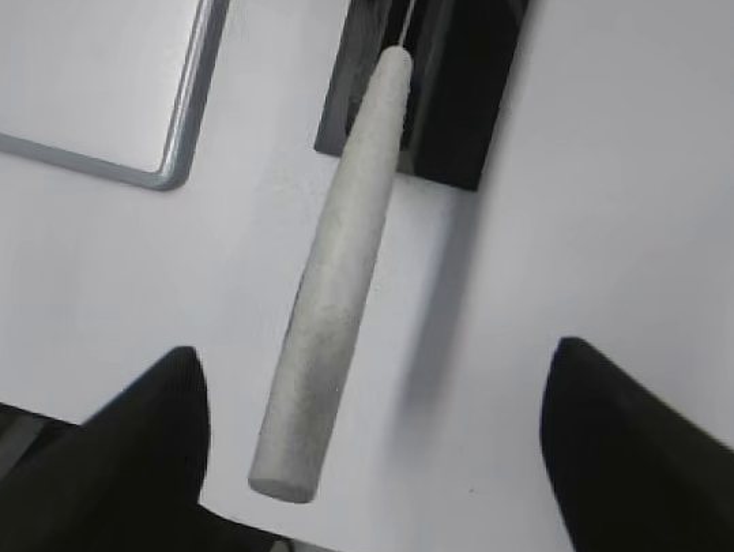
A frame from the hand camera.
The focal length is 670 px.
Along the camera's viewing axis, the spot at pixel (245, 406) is 32.4 centimetres out.
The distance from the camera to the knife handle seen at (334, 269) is 17.0 centimetres.
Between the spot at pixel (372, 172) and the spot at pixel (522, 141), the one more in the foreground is the spot at pixel (372, 172).
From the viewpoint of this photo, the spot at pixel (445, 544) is 32.1 centimetres away.
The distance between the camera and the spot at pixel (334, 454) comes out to 32.2 centimetres.
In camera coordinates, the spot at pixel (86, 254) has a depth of 32.5 centimetres.
